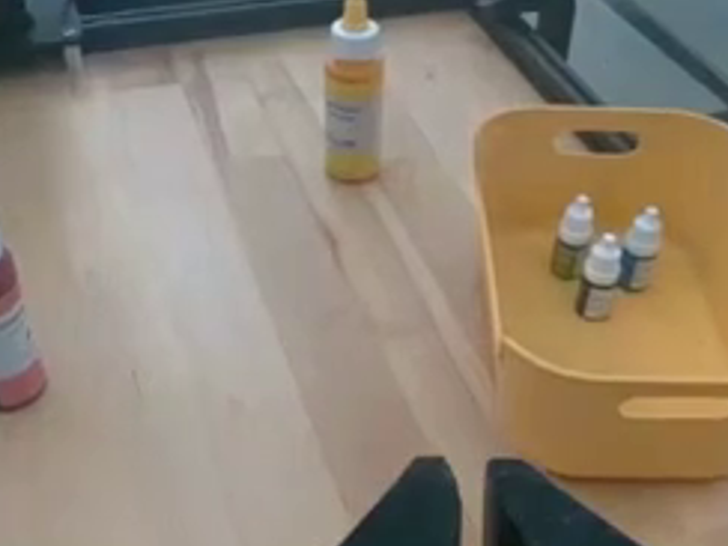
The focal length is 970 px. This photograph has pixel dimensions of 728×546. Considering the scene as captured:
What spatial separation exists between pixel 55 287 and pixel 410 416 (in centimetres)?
20.9

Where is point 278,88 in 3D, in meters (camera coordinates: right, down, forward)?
(-0.061, -0.130, 0.705)

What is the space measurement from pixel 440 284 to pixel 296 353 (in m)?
0.10

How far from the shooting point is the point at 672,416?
0.39 m

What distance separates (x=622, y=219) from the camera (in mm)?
554

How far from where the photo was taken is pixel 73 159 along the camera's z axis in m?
0.62

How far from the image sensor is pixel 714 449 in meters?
0.41

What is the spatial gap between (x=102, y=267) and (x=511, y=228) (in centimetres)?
23.1

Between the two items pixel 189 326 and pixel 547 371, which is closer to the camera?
pixel 547 371

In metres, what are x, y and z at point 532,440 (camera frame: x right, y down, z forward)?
(0.074, 0.073, 0.420)

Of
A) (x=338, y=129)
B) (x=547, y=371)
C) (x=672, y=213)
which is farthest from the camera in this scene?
(x=338, y=129)

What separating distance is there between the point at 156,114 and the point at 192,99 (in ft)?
0.10

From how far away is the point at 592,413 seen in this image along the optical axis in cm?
39.4

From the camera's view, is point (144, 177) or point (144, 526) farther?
point (144, 177)

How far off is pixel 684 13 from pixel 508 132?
260.8cm

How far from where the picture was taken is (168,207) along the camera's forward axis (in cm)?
58.8

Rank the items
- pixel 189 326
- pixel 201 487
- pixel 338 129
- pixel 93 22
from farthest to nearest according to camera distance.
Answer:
pixel 93 22 → pixel 338 129 → pixel 189 326 → pixel 201 487

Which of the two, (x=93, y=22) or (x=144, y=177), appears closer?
(x=144, y=177)

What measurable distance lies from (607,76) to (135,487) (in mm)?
2391

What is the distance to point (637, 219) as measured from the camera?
0.55m

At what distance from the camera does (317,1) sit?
77.4 centimetres

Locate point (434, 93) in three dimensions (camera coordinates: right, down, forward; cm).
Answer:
(5.0, -12.6, 70.4)

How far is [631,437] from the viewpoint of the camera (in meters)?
0.40
